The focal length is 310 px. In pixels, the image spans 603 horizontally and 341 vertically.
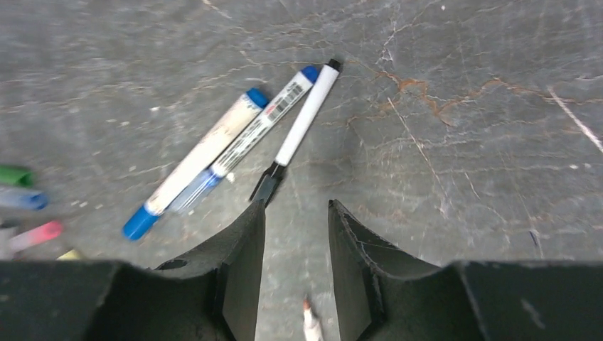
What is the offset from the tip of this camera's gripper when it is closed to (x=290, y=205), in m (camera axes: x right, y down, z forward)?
(-0.005, 0.007, 0.063)

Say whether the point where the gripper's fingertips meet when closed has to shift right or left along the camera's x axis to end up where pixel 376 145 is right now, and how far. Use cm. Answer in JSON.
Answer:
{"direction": "right", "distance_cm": 5.0}

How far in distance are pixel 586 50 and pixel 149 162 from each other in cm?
27.7

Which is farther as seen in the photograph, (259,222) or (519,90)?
(519,90)

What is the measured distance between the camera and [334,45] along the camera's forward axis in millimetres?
186

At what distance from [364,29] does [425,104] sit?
58 millimetres

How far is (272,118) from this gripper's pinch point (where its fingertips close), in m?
0.066

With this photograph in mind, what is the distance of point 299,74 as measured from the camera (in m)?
0.182

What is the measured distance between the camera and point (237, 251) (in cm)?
8.5

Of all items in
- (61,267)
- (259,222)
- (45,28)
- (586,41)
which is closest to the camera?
(61,267)

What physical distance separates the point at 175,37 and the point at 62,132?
11.5 cm

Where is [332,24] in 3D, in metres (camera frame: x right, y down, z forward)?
(0.019, -0.088, 0.183)

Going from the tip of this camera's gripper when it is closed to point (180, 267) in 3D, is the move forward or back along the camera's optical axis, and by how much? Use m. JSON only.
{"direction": "back", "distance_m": 0.080}

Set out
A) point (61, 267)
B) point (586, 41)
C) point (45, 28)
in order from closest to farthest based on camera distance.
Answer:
point (61, 267) → point (586, 41) → point (45, 28)

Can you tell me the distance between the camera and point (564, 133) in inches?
7.01

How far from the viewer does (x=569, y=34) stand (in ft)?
0.548

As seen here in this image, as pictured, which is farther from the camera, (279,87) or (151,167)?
(151,167)

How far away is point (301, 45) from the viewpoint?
0.618 feet

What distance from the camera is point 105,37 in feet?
0.673

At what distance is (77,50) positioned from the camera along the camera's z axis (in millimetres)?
210

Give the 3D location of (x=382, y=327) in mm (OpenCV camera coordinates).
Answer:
(16, 30, 59)

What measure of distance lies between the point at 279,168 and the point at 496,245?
14.9 centimetres

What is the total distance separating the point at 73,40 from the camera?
0.685 feet

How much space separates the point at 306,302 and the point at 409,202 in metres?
0.105

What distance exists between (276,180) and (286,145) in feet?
0.082

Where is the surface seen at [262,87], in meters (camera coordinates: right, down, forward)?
(-0.024, -0.054, 0.197)
